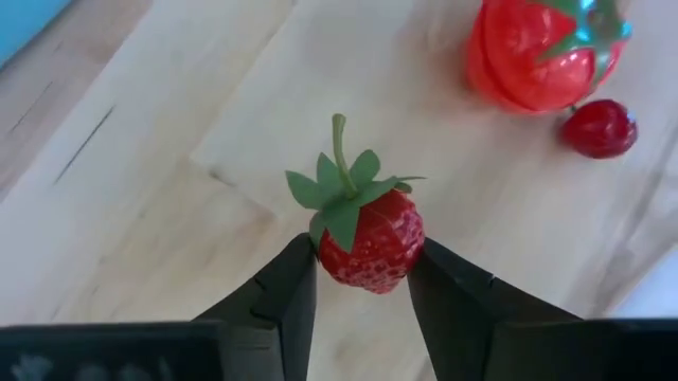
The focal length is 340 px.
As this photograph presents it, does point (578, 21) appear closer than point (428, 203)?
Yes

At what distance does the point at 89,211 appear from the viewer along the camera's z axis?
0.13m

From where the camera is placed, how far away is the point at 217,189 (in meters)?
0.14

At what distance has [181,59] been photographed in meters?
0.14

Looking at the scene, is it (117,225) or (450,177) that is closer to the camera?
(117,225)

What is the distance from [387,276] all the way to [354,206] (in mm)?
20

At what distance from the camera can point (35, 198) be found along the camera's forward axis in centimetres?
13.0

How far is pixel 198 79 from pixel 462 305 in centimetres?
12.8

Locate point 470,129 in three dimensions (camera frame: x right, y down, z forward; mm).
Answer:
(61, -27, 158)

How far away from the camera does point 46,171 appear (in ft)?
0.43

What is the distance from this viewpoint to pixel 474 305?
0.07m

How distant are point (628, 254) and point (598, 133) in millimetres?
67

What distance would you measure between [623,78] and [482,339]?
7.03 inches

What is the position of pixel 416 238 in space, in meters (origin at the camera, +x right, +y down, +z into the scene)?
(0.021, 0.013, 0.090)

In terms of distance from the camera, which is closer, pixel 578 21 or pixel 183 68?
pixel 578 21

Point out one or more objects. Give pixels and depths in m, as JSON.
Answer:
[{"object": "toy strawberry", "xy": [368, 242], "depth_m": 0.086}]

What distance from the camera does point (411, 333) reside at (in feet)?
0.49

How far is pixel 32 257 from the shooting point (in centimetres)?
12.9
